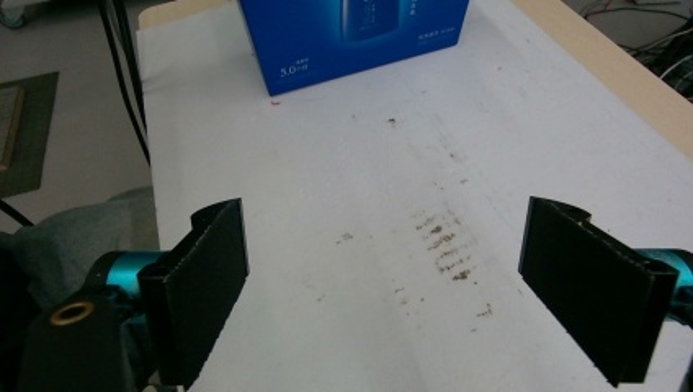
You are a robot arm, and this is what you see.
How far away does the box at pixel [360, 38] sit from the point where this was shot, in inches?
15.3 in
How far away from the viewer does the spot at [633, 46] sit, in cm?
141.5 cm
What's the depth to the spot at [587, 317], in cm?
7.7 cm
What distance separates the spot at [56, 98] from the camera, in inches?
54.6 in
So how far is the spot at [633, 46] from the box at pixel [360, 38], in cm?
158.9 cm
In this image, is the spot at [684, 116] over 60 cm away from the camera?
no
